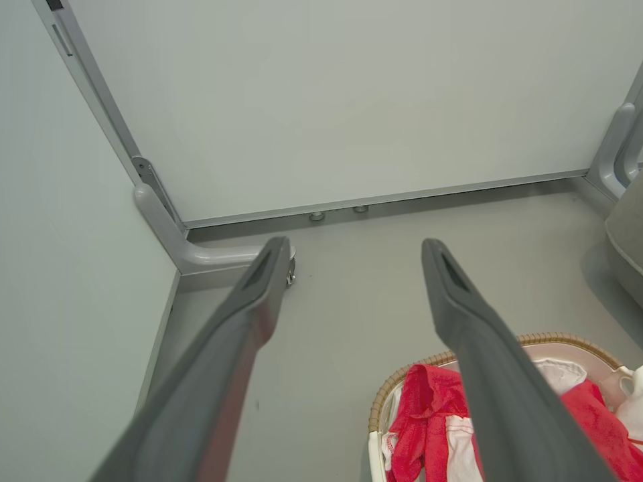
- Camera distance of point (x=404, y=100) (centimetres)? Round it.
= 56
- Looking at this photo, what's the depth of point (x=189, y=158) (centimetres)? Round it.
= 60
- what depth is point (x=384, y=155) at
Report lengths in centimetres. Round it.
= 63
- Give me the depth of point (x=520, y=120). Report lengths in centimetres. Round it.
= 60
